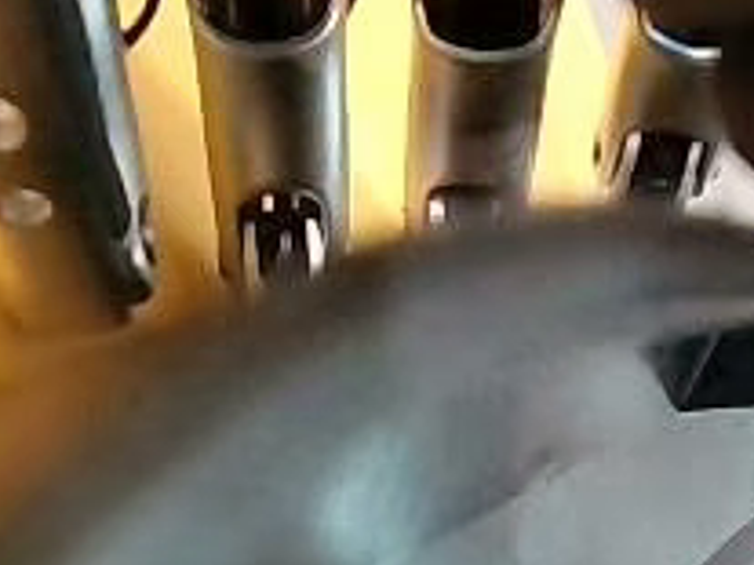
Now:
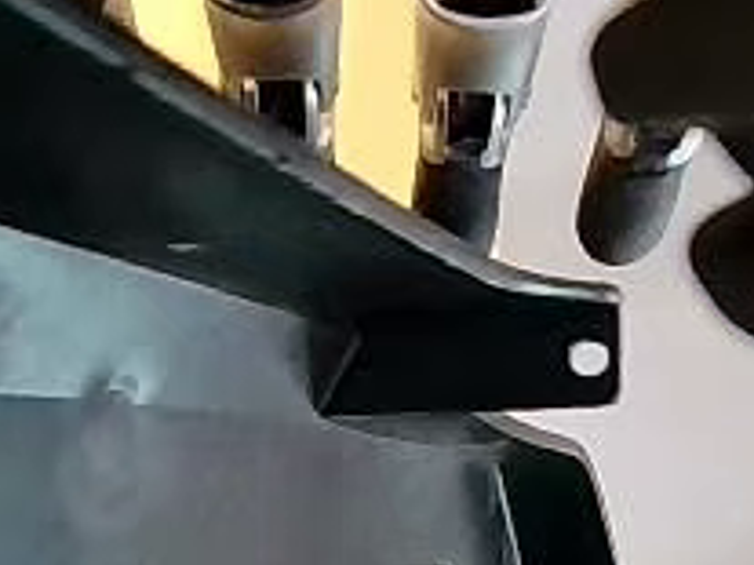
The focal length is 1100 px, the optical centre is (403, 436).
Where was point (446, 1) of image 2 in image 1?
on the gripper
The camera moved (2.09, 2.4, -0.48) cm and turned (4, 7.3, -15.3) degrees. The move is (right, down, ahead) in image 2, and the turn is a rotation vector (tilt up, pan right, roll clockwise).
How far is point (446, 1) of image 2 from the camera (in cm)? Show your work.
Match in image 1: it moves with the camera, so can't triangulate
Depth ≈ 11.4 cm
